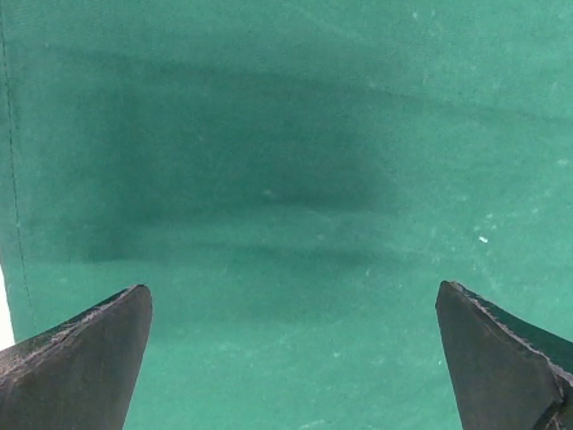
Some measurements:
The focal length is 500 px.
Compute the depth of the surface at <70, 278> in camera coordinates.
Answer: 17.0 cm
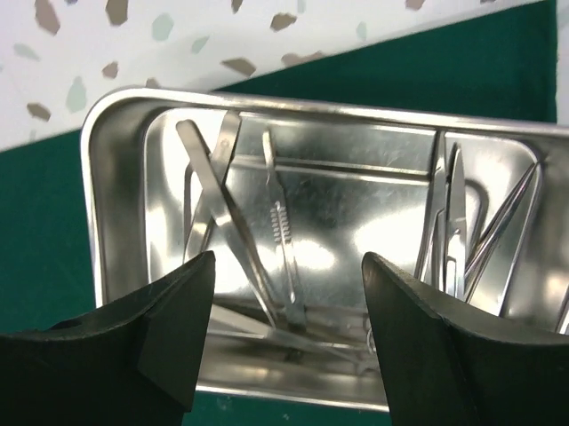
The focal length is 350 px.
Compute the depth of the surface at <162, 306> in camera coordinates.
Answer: 8.8 cm
